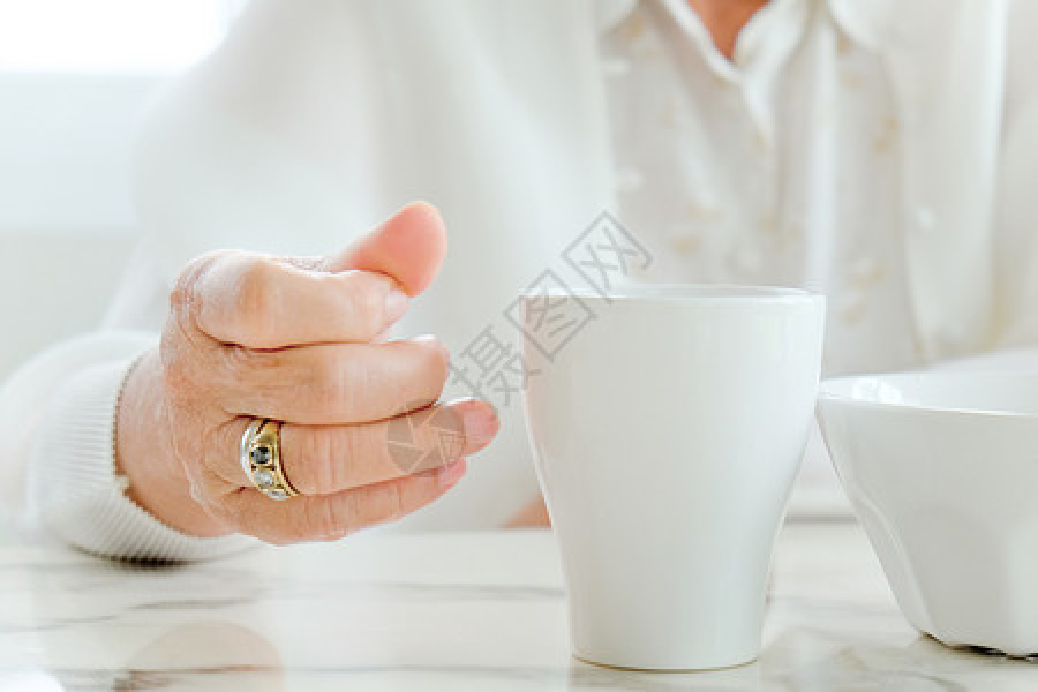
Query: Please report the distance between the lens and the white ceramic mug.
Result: ~501 mm.
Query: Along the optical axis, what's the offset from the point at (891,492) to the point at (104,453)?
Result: ~194 mm.
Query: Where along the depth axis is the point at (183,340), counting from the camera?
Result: ~579 mm.
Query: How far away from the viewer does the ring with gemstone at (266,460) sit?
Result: ~567 mm.
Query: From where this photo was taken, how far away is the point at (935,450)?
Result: ~511 mm.
